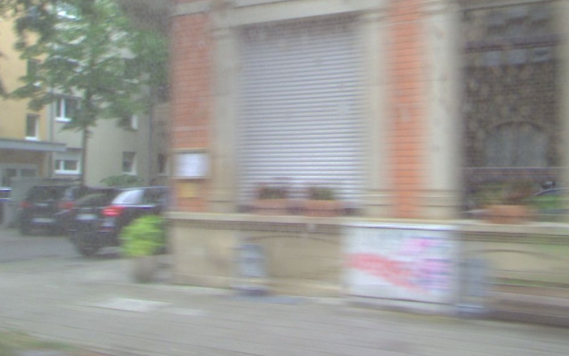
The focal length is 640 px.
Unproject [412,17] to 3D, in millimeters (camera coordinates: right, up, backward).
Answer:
(1486, 1777, -7330)

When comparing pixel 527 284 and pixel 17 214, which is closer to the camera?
pixel 527 284

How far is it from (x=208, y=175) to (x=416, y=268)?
315 centimetres

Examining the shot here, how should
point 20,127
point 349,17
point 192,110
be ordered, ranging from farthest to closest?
1. point 20,127
2. point 192,110
3. point 349,17

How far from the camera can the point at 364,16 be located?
7561mm

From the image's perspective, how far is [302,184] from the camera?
8251 mm

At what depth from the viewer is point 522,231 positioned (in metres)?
6.67

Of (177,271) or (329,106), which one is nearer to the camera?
(329,106)

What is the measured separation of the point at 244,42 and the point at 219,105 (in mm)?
894

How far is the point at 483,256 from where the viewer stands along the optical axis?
22.7 feet

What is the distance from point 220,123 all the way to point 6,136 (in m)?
26.3

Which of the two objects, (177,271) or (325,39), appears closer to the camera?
(325,39)

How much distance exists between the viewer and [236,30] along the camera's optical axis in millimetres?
8485

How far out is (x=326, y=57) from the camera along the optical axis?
8.08m

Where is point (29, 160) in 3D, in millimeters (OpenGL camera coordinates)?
(-13041, 850, -32746)

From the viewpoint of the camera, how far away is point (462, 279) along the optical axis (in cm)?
705

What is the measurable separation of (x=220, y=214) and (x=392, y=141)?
2485mm

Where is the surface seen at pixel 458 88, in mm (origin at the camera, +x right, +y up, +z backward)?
(1994, 991, -7278)

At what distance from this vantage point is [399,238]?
6.96m

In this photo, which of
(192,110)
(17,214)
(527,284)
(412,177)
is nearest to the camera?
(527,284)

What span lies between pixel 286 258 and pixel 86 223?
22.2 feet

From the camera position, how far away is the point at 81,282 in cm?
905

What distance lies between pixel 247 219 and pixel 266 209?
12.2 inches
